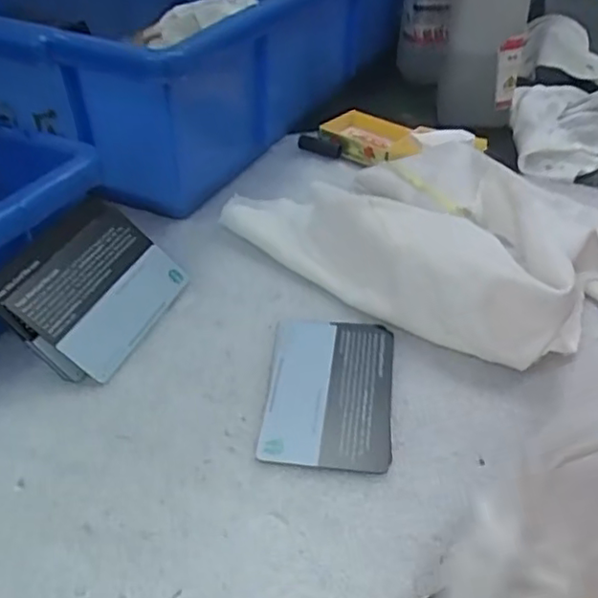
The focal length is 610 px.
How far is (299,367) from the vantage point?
281 millimetres

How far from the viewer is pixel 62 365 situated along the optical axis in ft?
0.888

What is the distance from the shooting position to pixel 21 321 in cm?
26.4

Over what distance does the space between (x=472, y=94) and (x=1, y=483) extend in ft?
1.350

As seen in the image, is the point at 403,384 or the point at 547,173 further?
the point at 547,173

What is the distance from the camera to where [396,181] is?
0.364m

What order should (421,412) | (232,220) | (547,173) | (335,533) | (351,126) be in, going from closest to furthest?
(335,533), (421,412), (232,220), (547,173), (351,126)

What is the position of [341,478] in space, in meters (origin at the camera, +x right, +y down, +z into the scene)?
(0.017, 0.072, 0.235)

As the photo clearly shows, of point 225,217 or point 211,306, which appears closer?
point 211,306

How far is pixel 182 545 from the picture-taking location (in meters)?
0.212

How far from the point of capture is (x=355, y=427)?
25.3 cm

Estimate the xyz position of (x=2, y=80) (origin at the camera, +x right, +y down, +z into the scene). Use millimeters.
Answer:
(-168, -121, 365)

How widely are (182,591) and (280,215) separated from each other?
231 millimetres

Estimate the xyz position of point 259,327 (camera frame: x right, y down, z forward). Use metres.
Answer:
(-0.019, 0.016, 0.308)

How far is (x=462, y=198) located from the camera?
0.336 metres

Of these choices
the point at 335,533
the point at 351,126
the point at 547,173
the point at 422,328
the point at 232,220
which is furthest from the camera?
the point at 351,126

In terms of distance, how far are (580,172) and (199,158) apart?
256 mm

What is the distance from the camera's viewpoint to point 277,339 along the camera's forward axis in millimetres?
298

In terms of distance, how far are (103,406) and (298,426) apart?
8.5 cm

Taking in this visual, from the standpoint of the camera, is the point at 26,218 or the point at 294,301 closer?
the point at 26,218

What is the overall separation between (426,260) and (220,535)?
0.500 ft

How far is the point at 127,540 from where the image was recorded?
0.699 ft

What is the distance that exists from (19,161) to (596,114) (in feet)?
1.343
